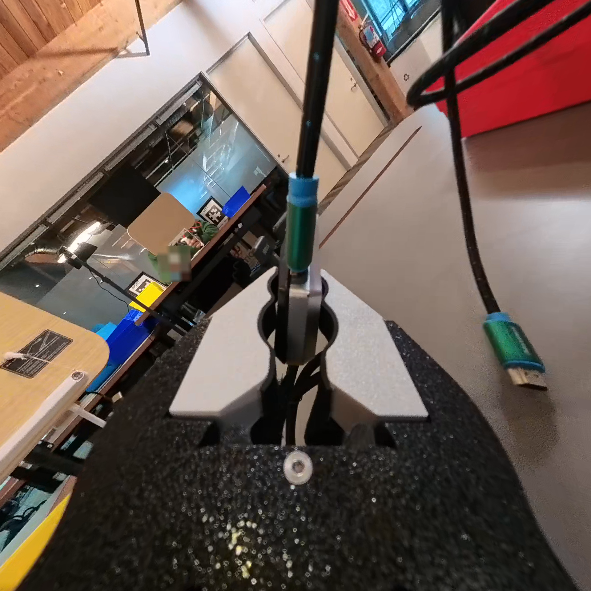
> Length of the straight line joining the tabletop @ (517, 255) and pixel (110, 108) (meters)? Return JSON.
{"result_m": 4.408}
> How far into the scene is the tabletop @ (517, 255), counting from the camera (meters)? Return JSON.
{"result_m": 0.182}
> How much further from the lens than pixel (246, 371) is pixel (47, 476) (meters)? Return JSON.
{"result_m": 1.386}
> hey which is further back, pixel (384, 28) or the blue collar @ (303, 190)
Return JSON.
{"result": "pixel (384, 28)"}
> Seen from the camera, which is farther off, pixel (110, 108) or the slim silver metal HDMI switch @ (302, 323)? Return JSON.
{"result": "pixel (110, 108)"}
> Tell me the distance from the camera to pixel (580, 182). In meters, please. Return JSON.
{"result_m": 0.185}
> Between the slim silver metal HDMI switch @ (302, 323) and the blue collar @ (303, 190), what's the distance (meters)? Return JSON.
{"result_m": 0.048}
> Are the camera and pixel (292, 26) less than 2 m apart? Return JSON.
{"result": false}
